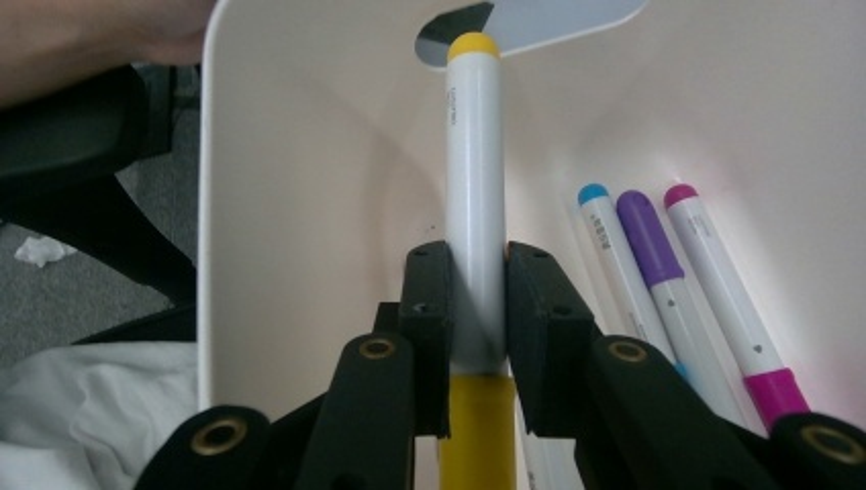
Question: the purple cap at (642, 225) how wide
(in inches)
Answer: 0.6in

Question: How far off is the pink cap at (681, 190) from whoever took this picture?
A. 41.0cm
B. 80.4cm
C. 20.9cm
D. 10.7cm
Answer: C

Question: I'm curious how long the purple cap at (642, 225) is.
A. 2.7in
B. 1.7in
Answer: B

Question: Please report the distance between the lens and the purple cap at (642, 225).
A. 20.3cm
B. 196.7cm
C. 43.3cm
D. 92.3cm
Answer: A

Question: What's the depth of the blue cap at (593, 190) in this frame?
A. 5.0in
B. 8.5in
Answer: B

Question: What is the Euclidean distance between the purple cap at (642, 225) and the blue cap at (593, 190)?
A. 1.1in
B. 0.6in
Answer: A

